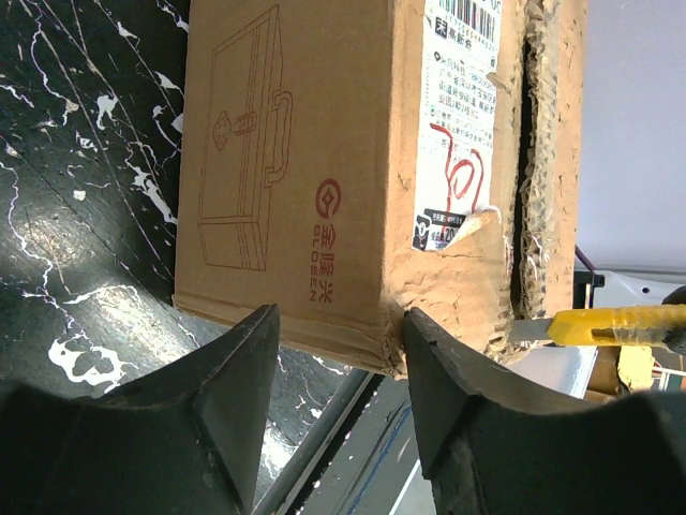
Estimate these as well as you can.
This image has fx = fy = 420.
**If a divider is placed between the yellow utility knife @ (656, 326) and the label @ (461, 27), on which side of it in the image does the yellow utility knife @ (656, 326) end up, right or left?**
Right

**Would moving the gripper leftward in the image take it from the yellow utility knife @ (656, 326) toward the label @ (461, 27)?**
Yes

**Scanning upward from the bottom edge of the image, which of the yellow utility knife @ (656, 326) or the label @ (461, 27) do you hit last?**
The label

**Treated as a south-up map, would the yellow utility knife @ (656, 326) lie to the north of the label @ (461, 27)?**
Yes

